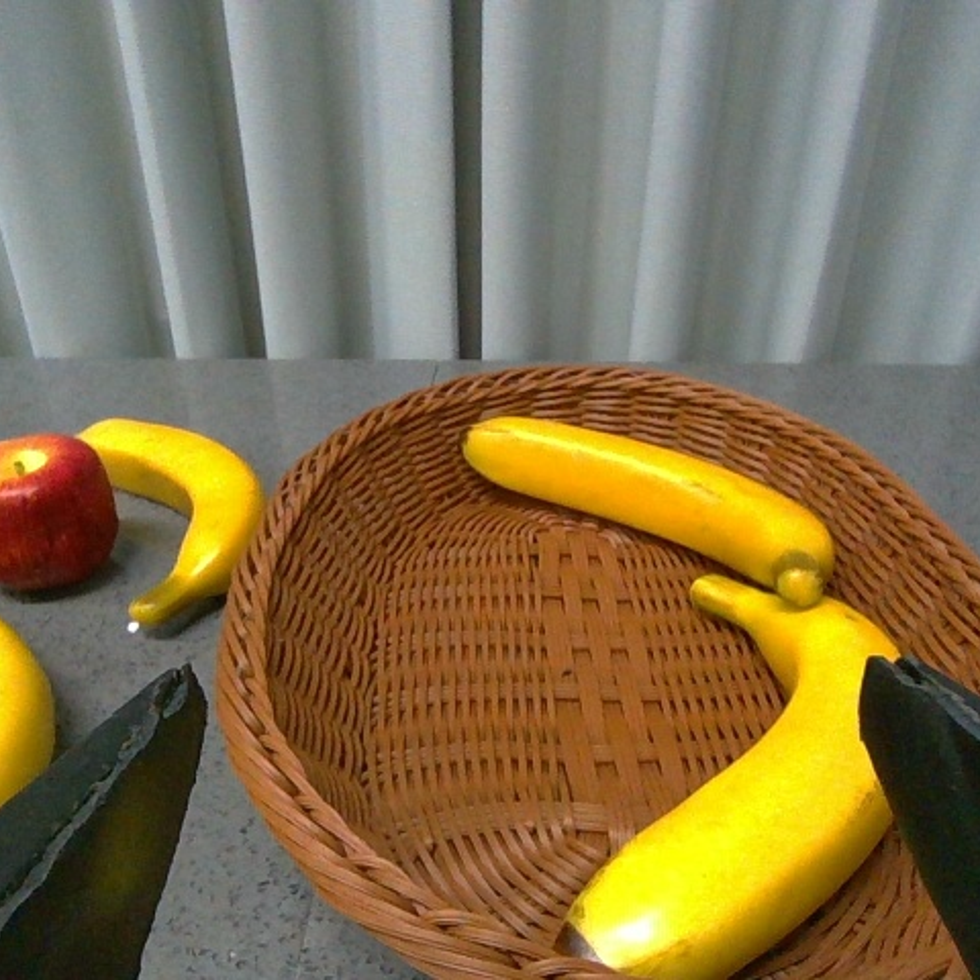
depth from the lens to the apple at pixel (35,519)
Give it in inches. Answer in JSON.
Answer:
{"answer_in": 14}
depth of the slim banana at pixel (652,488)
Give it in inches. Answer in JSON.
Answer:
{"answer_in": 14}
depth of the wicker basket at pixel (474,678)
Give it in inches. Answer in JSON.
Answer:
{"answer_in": 12}
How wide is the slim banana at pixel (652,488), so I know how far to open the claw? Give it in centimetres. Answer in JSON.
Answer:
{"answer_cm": 4}
